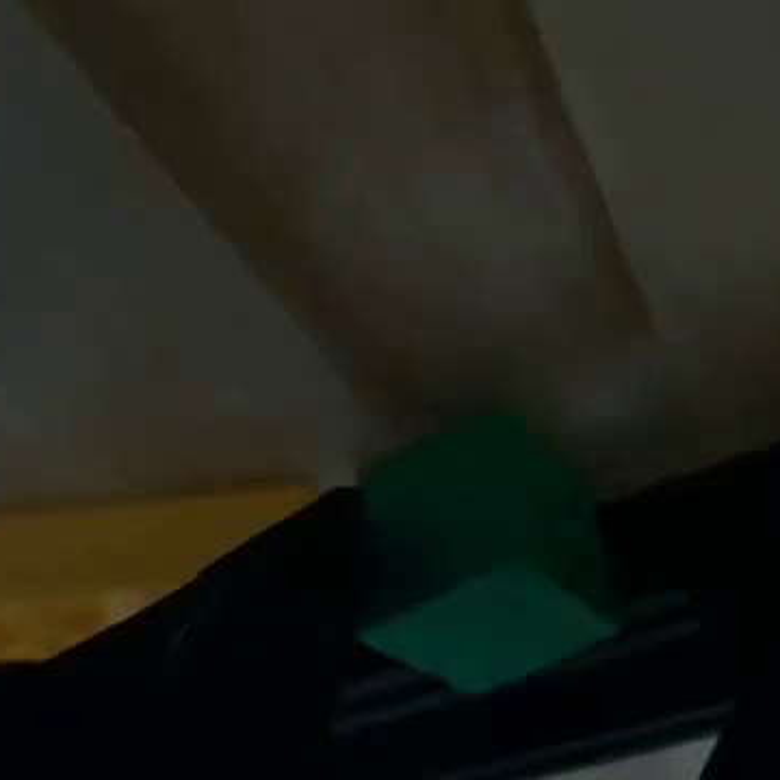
1. What's the minimum gripper opening that fits around the green block at [488, 605] in cm?
3.7 cm
2. From the camera, how far is the green block at [488, 605] in cm?
10.3 cm
